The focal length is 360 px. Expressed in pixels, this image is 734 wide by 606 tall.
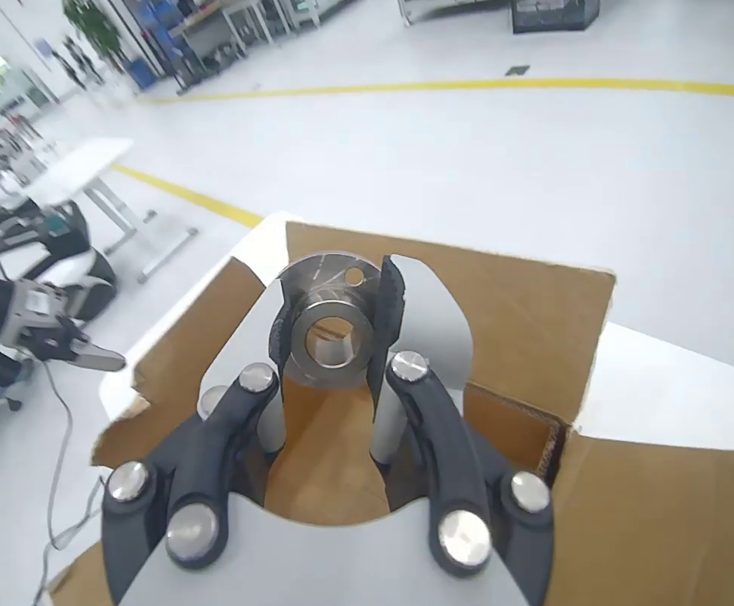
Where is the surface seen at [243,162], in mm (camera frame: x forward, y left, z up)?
(2488, 899, 1009)

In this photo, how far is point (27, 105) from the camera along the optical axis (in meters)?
4.553

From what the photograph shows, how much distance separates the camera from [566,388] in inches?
10.47

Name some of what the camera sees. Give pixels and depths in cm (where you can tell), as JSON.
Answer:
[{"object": "open box", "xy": [469, 295], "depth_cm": 29.0}, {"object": "metal ring", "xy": [327, 337]}]

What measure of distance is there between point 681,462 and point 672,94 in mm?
2076

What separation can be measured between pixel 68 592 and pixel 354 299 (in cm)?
37.8

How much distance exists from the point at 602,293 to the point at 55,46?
24.074 ft

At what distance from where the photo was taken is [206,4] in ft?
12.889

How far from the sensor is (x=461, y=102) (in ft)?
6.753

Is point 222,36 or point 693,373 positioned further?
point 222,36

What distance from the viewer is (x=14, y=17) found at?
13.414 ft

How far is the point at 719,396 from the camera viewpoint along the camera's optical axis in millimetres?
392

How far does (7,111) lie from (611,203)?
7228 millimetres

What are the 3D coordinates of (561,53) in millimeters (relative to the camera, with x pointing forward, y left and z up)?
(2045, -1142, 1459)

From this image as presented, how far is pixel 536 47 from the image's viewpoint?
217.2 centimetres

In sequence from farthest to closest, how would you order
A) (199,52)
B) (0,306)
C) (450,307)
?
(199,52), (0,306), (450,307)

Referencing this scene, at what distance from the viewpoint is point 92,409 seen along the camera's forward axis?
1.577m

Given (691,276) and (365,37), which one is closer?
(691,276)
